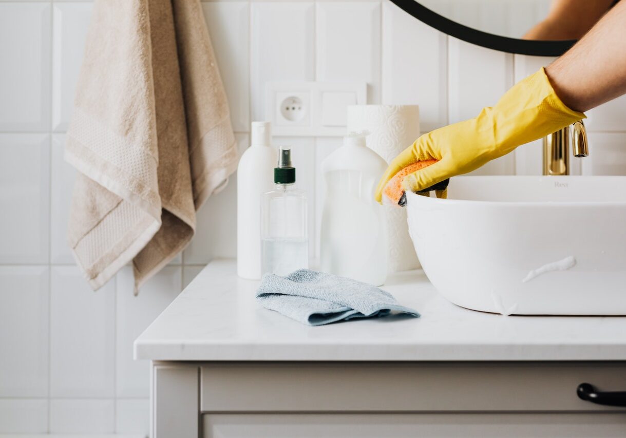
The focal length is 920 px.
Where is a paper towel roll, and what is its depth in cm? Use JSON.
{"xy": [387, 146], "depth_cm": 133.0}
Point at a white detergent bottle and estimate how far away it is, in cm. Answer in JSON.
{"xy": [251, 197], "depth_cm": 126.4}
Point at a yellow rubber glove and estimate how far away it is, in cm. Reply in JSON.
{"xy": [485, 135], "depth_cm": 112.9}
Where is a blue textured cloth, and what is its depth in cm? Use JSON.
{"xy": [324, 298], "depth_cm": 107.3}
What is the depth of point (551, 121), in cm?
110.5
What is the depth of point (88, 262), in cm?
136.2
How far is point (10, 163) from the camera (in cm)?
146.1
